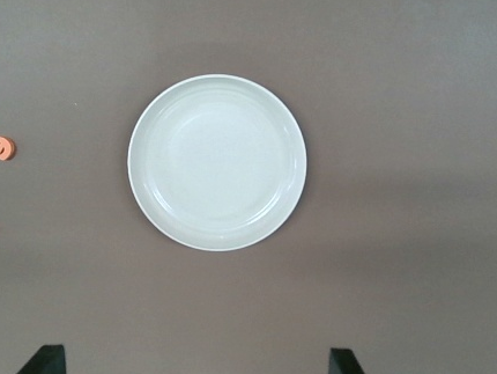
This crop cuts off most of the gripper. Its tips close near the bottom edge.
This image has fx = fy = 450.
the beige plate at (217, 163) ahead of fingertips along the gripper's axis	362 millimeters
